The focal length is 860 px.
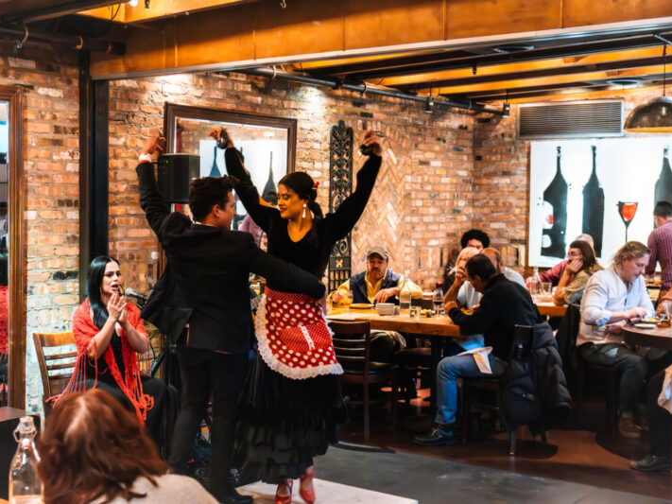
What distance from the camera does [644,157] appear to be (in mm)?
9734

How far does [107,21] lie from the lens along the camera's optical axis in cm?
569

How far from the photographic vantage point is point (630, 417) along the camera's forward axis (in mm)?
6186

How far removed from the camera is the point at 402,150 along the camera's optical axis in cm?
969

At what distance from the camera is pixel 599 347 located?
6244 mm

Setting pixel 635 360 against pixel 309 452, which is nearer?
pixel 309 452

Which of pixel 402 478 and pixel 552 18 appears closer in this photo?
pixel 552 18

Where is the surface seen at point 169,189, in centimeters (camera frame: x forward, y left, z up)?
(638, 123, 46)

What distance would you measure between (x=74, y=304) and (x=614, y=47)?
467 cm

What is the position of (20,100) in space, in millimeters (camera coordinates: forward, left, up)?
(5772, 2112, 1012)

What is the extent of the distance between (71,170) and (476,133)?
6.11 m

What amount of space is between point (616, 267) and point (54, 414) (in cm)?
531

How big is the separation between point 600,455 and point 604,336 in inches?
37.9

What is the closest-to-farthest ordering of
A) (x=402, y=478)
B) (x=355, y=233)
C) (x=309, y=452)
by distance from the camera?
(x=309, y=452), (x=402, y=478), (x=355, y=233)

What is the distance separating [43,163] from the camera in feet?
19.5

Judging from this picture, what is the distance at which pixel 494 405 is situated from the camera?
5.96 metres

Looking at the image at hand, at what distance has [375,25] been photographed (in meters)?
4.73

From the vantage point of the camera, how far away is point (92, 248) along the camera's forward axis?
6165 millimetres

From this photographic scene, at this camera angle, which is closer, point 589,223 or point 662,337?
point 662,337

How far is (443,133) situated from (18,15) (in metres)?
6.03

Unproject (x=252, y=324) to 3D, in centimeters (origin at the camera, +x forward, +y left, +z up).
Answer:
(411, 40, -35)

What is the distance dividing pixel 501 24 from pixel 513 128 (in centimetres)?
654

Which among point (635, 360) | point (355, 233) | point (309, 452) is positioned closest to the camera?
point (309, 452)
